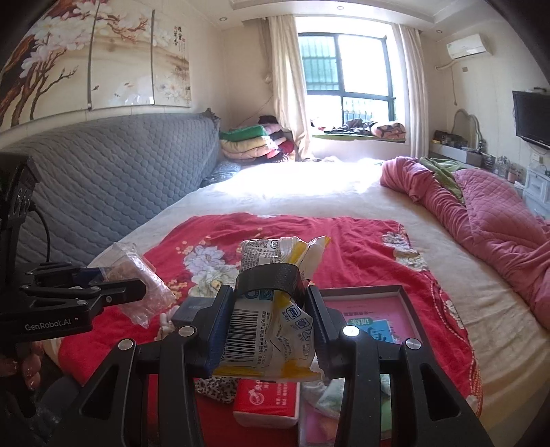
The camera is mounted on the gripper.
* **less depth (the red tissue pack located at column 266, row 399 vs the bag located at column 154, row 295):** the bag
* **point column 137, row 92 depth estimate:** 997mm
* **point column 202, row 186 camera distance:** 1475mm
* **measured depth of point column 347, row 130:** 2841mm
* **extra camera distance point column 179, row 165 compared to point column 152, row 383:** 995mm
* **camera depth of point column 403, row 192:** 983mm
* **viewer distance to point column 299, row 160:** 2591mm
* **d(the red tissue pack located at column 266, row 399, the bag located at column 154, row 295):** 167mm
